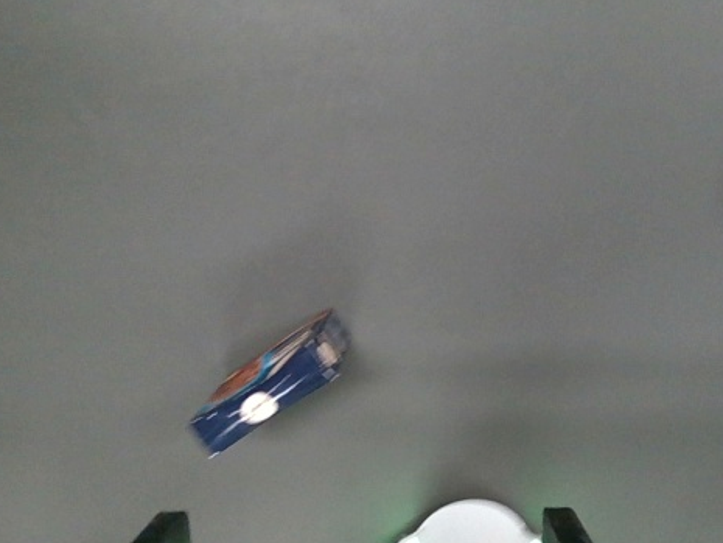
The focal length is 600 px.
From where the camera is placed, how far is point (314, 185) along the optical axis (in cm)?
56.3

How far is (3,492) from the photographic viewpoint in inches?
25.86

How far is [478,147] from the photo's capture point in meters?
0.54

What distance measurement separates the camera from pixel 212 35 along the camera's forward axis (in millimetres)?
534

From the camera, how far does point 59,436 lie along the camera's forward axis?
2.106 feet

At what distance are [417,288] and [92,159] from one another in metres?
0.32

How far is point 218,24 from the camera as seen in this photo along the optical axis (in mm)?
531

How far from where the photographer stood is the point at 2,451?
0.65m

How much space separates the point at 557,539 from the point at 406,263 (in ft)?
1.49

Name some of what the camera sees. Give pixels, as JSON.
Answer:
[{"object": "cookie box", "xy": [272, 383]}]

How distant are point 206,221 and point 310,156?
117 mm

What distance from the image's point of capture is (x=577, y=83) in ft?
1.71

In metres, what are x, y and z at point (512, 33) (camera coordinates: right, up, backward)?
(0.128, 0.200, -0.515)

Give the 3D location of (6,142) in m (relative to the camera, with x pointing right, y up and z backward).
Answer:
(-0.314, 0.113, -0.569)

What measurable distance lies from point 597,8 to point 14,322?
61.1 cm
